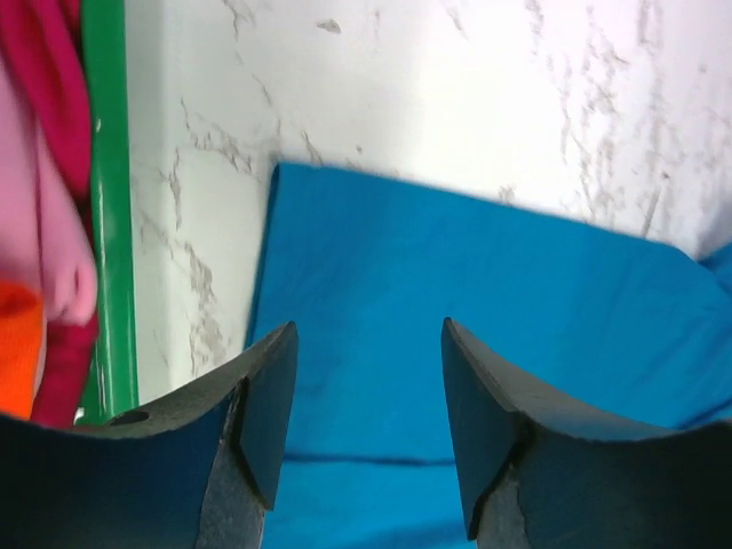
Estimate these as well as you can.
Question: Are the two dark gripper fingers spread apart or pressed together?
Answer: The two gripper fingers are spread apart.

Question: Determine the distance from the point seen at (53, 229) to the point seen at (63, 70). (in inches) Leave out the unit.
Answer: 2

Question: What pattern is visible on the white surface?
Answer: Grey, marble-like veining

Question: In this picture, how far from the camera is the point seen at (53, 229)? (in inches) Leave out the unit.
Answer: 6

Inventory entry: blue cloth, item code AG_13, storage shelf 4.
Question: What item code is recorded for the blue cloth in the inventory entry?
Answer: The recorded item code is AG_13.

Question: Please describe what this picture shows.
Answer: A dark two-fingered gripper is positioned over a blue cloth on a white, grey-veined surface, with pink, red and orange fabrics beside a green edge on the left.

